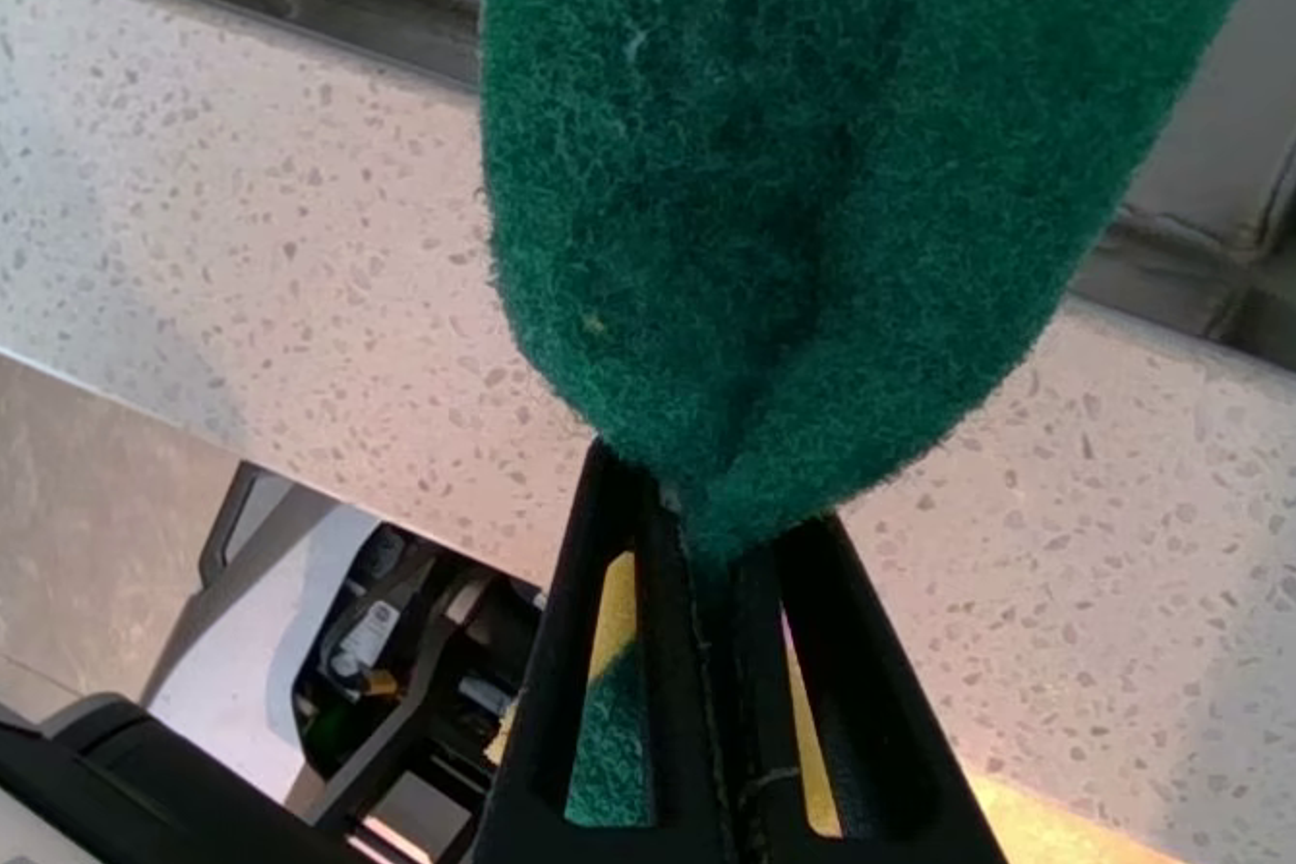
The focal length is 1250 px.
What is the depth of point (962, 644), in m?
0.273
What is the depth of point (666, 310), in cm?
10.0
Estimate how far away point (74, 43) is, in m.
0.304
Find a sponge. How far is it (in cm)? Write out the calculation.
Location: (852, 18)
Opposite edges: (488, 185), (1126, 185)
Size in pixels = 1126 - 488 = 638 px
Actual size ≈ 5.0 cm
Distance = focal length * actual size / size in pixels = 1250 * 5.0 / 638 = 9.8 cm
